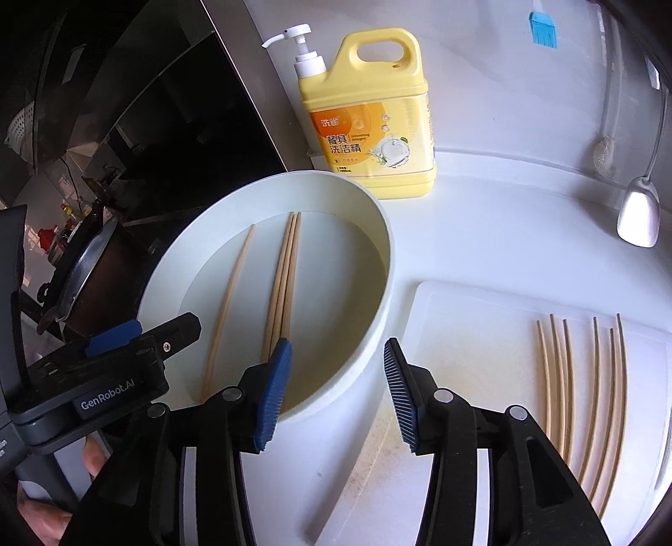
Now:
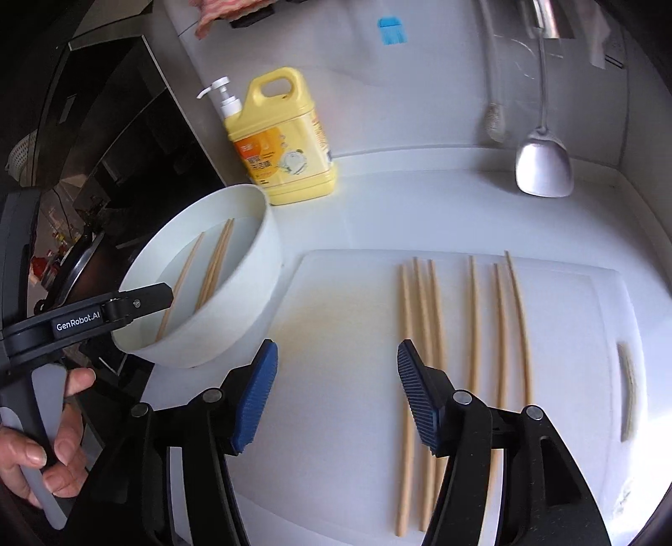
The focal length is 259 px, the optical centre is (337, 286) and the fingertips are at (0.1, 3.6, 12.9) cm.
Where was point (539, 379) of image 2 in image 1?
[624, 452]
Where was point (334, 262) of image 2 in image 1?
[460, 303]
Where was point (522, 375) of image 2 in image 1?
[616, 449]
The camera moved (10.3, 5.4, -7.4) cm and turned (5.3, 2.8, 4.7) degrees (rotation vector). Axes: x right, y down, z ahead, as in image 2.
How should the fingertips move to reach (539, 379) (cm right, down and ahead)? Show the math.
Match in image 1: (624, 452)
Lens distortion: too large to triangulate
Depth ≈ 14.6 cm
Right of the camera ≈ 15.6 cm
Down from the camera ≈ 7.2 cm
From the fingertips = (right, down, depth) - fingertips = (15.6, 7.2, 14.6) - (0.1, 3.6, 12.9) = (15.5, 3.6, 1.7) cm
Between the fingers? no
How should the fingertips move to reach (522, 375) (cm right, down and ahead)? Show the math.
Match in image 1: (616, 449)
Lens distortion: too large to triangulate
Depth ≈ 15.4 cm
Right of the camera ≈ 14.3 cm
Down from the camera ≈ 6.9 cm
From the fingertips = (right, down, depth) - fingertips = (14.3, 6.9, 15.4) - (0.1, 3.6, 12.9) = (14.2, 3.3, 2.5) cm
Between the fingers? no
